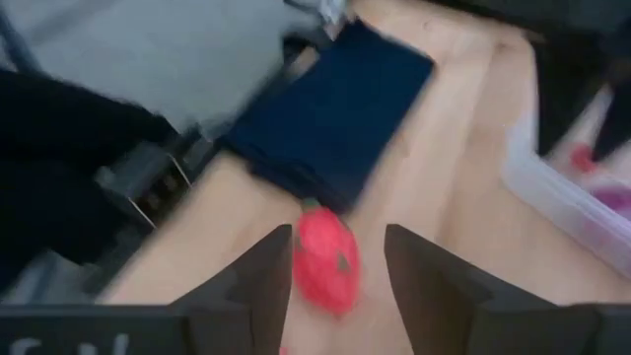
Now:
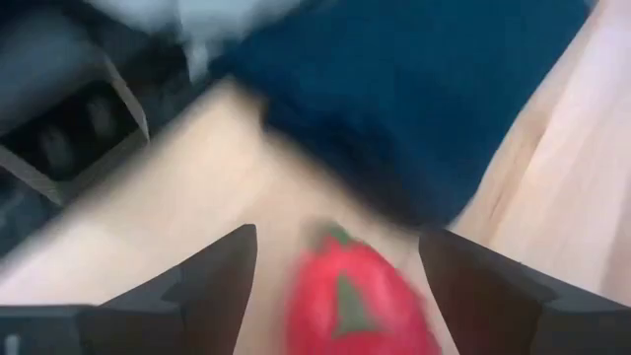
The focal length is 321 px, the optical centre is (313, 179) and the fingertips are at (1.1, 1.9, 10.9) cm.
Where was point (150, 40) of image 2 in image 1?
[183, 138]
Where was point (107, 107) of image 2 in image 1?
[173, 178]
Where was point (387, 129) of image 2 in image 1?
[315, 166]
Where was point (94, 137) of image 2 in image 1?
[169, 193]
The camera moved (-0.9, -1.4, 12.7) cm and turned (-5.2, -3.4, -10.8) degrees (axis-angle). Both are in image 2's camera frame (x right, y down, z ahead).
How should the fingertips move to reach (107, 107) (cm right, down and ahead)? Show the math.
Same point in image 1: (173, 178)
Lens distortion: small
Without the rotation = (173, 178) rotated by (5.2, 3.4, 10.8) degrees = (199, 125)
Parallax in x = 199 - 107 = 92 px
Pixels from centre = 199 - 313 = -114 px
Depth = (focal length * move right - pixels from centre * move ahead) / parallax = (321 * (-0.9) - (-114) * 12.7) / 92 = (-288.9 - (-1447.8)) / 92 = 1158.9 / 92 = 12.6 cm
Right of the camera = (x - centre x) * depth / focal length = (107 - 313) * 12.6 / 321 = -8.1 cm
Down from the camera = (y - centre y) * depth / focal length = (107 - 179) * 12.6 / 321 = -2.8 cm
From the fingertips = (right, down, depth) - fingertips = (-8.1, -2.8, 12.6) - (1.1, 1.9, 10.9) = (-9.2, -4.7, 1.7) cm
Would the fingertips close on that exact spot? no
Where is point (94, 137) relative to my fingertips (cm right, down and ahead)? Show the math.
Same point in image 1: (169, 193)
Lens distortion: small
Without the rotation = (169, 193) rotated by (5.2, 3.4, 10.8) degrees = (193, 139)
Parallax in x = 193 - 94 = 99 px
Pixels from centre = 193 - 313 = -120 px
Depth = (focal length * move right - pixels from centre * move ahead) / parallax = (321 * (-0.9) - (-120) * 12.7) / 99 = (-288.9 - (-1524)) / 99 = 1235.1 / 99 = 12.5 cm
Right of the camera = (x - centre x) * depth / focal length = (94 - 313) * 12.5 / 321 = -8.5 cm
Down from the camera = (y - centre y) * depth / focal length = (137 - 179) * 12.5 / 321 = -1.6 cm
From the fingertips = (right, down, depth) - fingertips = (-8.5, -1.6, 12.5) - (1.1, 1.9, 10.9) = (-9.6, -3.5, 1.6) cm
Would the fingertips close on that exact spot? no
